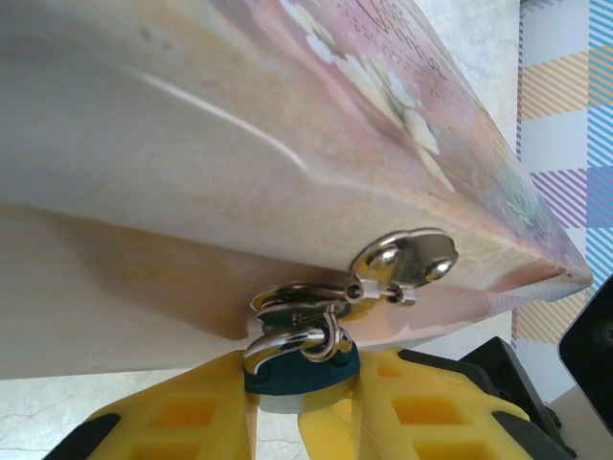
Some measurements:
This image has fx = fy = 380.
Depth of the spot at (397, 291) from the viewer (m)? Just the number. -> 0.067
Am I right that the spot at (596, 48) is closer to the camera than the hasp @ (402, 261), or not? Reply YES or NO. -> NO.
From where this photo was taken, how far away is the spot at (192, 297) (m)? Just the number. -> 0.071
